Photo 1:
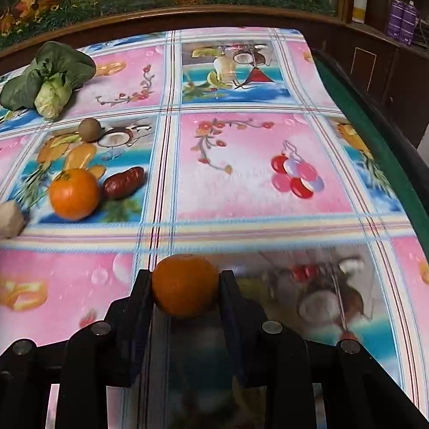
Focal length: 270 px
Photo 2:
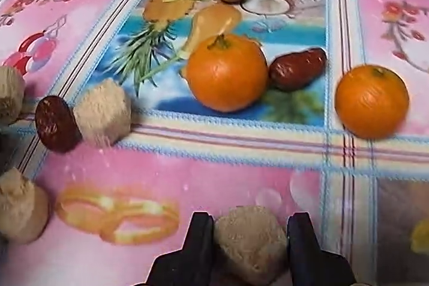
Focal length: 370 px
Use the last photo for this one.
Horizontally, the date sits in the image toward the right.
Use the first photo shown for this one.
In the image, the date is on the left.
